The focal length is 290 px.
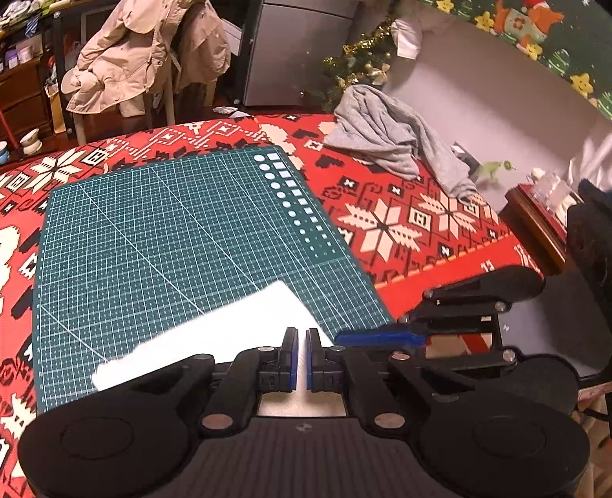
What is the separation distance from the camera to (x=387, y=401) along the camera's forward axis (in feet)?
0.210

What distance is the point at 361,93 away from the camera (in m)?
0.426

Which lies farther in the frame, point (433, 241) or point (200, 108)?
point (200, 108)

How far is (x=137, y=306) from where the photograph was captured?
197 millimetres

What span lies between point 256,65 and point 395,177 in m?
1.271

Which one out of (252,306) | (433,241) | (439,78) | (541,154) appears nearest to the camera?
(252,306)

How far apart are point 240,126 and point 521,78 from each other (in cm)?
96.1

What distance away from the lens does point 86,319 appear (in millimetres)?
177

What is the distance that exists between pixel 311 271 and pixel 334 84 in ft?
4.477

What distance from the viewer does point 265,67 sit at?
129.4 centimetres

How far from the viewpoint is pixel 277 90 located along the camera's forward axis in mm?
1431

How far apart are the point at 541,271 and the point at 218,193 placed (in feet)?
2.246

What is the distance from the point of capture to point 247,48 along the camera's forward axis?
3.910 feet

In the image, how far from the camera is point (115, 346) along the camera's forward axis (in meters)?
0.173

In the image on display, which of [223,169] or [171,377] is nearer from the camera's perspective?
[171,377]

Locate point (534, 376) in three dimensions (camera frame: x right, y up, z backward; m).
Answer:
(0.108, -0.057, -0.096)

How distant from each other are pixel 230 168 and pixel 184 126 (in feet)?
0.439

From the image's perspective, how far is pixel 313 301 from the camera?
0.780 ft

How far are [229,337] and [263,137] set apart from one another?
12.33 inches

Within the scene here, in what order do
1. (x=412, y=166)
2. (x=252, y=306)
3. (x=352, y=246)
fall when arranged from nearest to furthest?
(x=252, y=306)
(x=352, y=246)
(x=412, y=166)

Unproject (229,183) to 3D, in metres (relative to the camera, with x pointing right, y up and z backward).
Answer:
(-0.084, 0.072, -0.307)

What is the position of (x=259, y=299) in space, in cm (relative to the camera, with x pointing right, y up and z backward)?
(-2.9, -3.1, -17.8)

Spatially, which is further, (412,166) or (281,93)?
(281,93)
